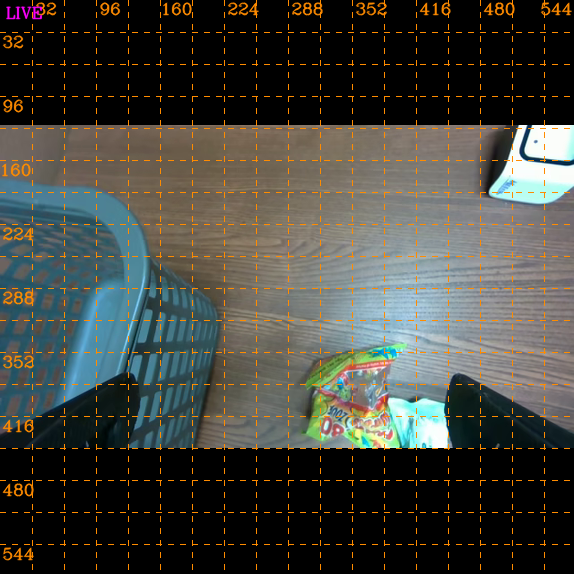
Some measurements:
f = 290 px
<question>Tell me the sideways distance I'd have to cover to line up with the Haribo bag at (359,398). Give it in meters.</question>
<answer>right 0.093 metres</answer>
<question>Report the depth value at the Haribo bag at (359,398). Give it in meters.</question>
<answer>0.379 metres</answer>
